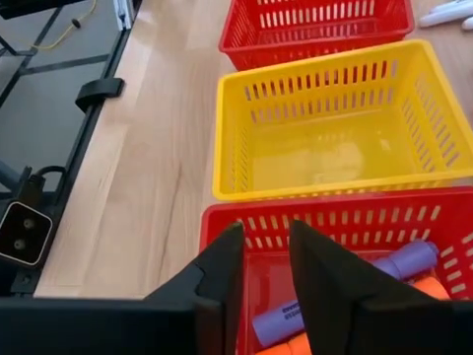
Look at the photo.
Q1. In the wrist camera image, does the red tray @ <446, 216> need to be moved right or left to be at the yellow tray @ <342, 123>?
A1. Left.

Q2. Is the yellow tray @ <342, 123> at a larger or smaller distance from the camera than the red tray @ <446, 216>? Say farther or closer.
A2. Farther.

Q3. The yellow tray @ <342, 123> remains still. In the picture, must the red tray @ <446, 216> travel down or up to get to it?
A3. Up.

